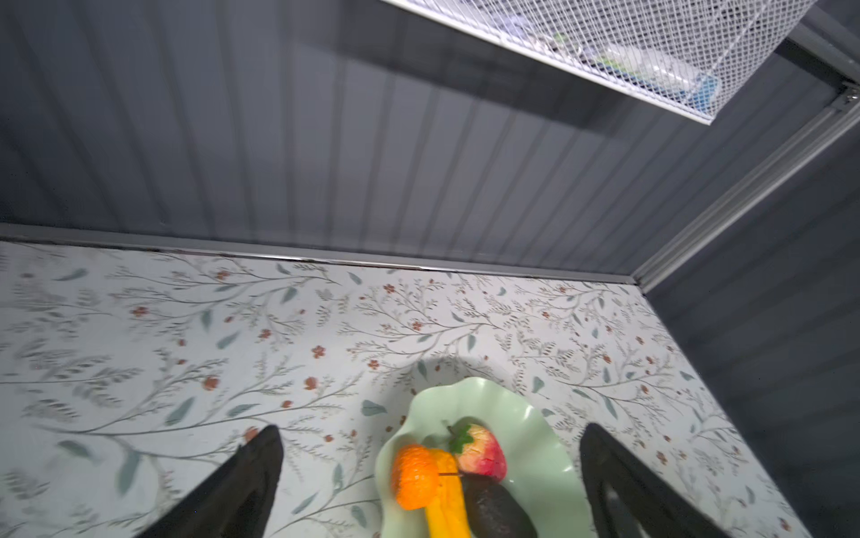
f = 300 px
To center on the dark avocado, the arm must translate right.
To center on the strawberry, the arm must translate right.
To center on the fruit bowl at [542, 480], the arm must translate right.
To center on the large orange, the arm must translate left.
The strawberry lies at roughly 33.8 cm from the camera.
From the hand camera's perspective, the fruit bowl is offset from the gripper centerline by 27.9 cm down.
